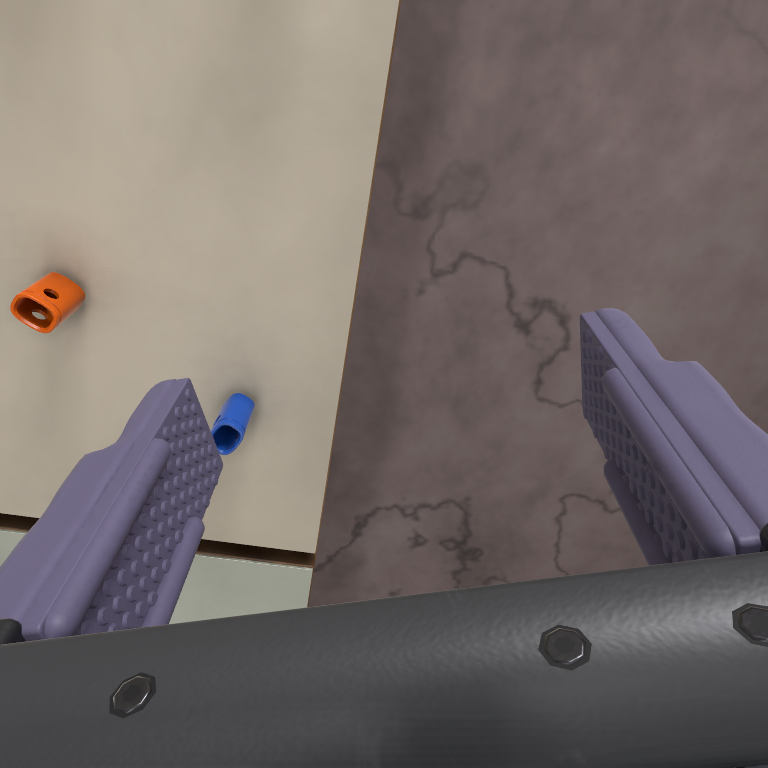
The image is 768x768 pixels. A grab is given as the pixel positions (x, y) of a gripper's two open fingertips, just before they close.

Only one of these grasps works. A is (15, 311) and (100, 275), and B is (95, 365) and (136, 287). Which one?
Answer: A

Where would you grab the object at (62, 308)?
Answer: [[25, 252], [92, 332]]

